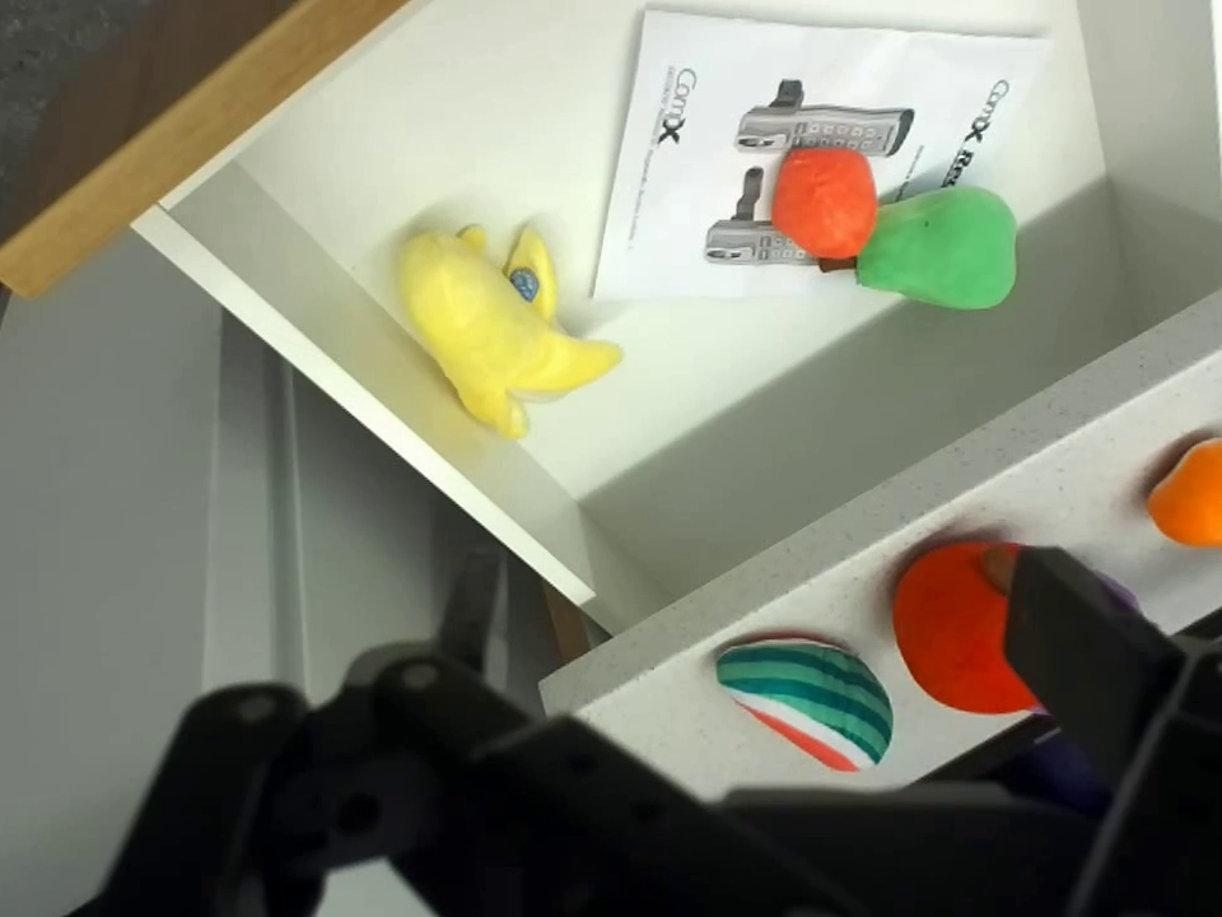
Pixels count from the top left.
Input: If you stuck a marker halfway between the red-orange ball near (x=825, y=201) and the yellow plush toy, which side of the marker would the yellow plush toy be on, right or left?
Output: left
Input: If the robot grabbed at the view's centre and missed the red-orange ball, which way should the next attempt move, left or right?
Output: right
